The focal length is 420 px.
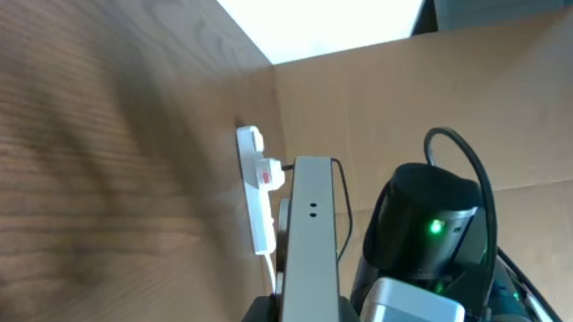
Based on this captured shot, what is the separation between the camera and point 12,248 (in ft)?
0.747

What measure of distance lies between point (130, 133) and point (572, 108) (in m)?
1.006

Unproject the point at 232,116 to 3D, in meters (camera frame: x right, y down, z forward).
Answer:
(-0.085, -0.071, 0.679)

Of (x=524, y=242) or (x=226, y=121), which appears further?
(x=524, y=242)

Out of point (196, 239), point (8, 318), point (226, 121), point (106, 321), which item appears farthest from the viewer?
point (226, 121)

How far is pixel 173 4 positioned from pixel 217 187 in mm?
229

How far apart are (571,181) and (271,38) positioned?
77.3 cm

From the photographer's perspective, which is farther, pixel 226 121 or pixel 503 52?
pixel 503 52

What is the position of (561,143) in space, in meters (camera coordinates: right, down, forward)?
(0.654, -0.042, 0.961)

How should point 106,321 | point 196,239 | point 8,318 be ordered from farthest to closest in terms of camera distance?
point 196,239
point 106,321
point 8,318

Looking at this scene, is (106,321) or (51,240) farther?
(106,321)

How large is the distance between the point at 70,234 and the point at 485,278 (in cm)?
26.4

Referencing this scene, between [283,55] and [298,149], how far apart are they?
24.2cm

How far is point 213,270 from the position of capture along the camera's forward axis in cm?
49.4

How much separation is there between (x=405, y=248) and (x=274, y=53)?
2.734 feet

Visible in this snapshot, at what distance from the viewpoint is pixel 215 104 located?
0.606 metres

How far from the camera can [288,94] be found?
110.8cm

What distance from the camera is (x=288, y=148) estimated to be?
1109 millimetres

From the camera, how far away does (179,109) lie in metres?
0.474

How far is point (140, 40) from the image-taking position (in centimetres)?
41.1

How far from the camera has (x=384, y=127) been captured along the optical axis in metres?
1.055

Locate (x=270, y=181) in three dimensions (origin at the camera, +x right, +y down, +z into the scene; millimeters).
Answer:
(-24, 32, 657)

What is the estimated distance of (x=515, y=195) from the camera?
3.231ft
